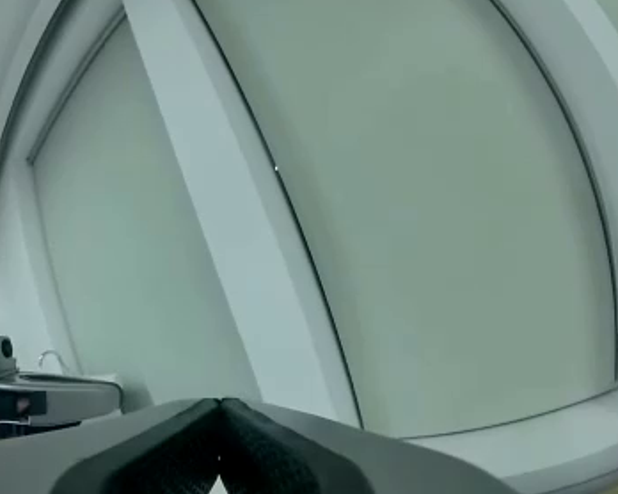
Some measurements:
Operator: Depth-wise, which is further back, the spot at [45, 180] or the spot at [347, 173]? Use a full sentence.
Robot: Comparing the spot at [45, 180] with the spot at [347, 173], the object at greater depth is the spot at [45, 180].
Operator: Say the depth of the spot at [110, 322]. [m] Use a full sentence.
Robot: In camera coordinates, the spot at [110, 322] has a depth of 1.202 metres.
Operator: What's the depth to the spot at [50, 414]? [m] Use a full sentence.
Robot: Relative to the camera, the spot at [50, 414] sits at a depth of 0.120 metres.
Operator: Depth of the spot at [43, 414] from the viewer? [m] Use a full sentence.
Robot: Looking through the camera, the spot at [43, 414] is about 0.116 metres away.
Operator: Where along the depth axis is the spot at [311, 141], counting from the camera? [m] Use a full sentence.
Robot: By my estimate, the spot at [311, 141] is 0.800 metres from the camera.
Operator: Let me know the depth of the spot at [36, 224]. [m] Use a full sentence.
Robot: In this image, the depth of the spot at [36, 224] is roughly 1.365 metres.
